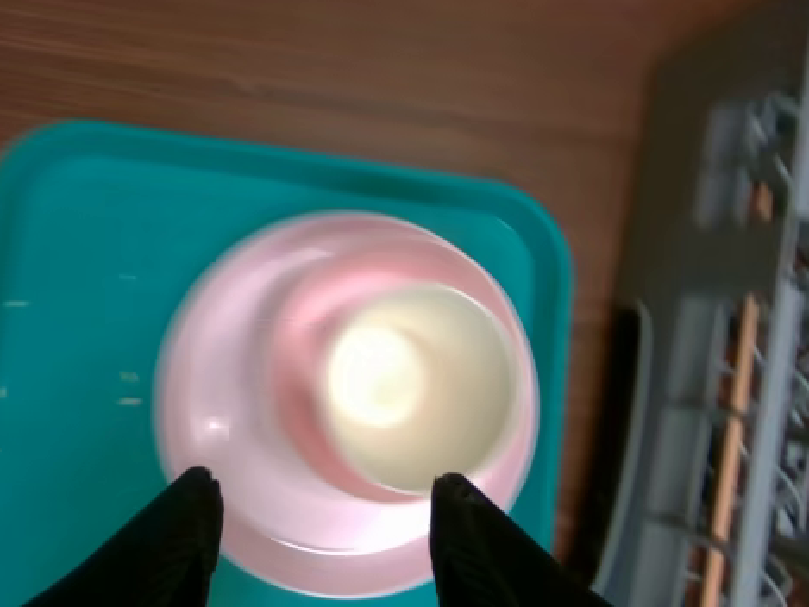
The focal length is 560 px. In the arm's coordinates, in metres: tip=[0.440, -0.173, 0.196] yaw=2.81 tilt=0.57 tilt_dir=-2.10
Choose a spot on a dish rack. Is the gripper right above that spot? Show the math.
Dish rack: at (746, 502)
Going straight down, the gripper lands at: (281, 411)
Gap right in the image ~ 0.174 m
Gap up in the image ~ -0.030 m
Image right, in the arm's axes = (cos(yaw), sin(yaw)) = (cos(2.81), sin(2.81)) = (-0.946, 0.326)
Image up, in the arm's axes = (-sin(yaw), cos(yaw)) = (-0.326, -0.946)
Move = gap right * image right + gap up * image up = 0.174 * (-0.946, 0.326) + (-0.030) * (-0.326, -0.946) = (-0.155, 0.085) m
Target = tip + move = (0.440, -0.173) + (-0.155, 0.085) = (0.285, -0.088) m
Distance to move = sqrt((-0.155)**2 + 0.085**2) = 0.177 m
Lined up (within 0.02 m)? 0.177 >= 0.02, so no
